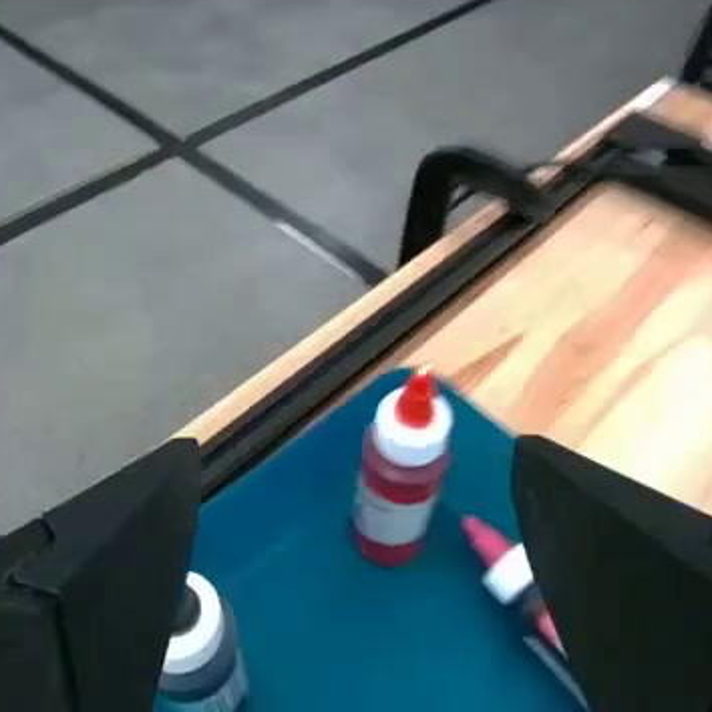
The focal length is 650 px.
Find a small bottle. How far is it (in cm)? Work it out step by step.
Position in the image: (407, 439)
Opposite edges: (363, 460), (442, 474)
Size in the image = √((442 − 363)² + (474 − 460)²) = 80 px
Actual size ≈ 3.1 cm
Distance = focal length × actual size / size in the image = 650 × 3.1 / 80 = 25.2 cm
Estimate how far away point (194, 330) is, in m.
1.539
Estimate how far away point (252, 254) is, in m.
1.719
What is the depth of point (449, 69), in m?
2.413
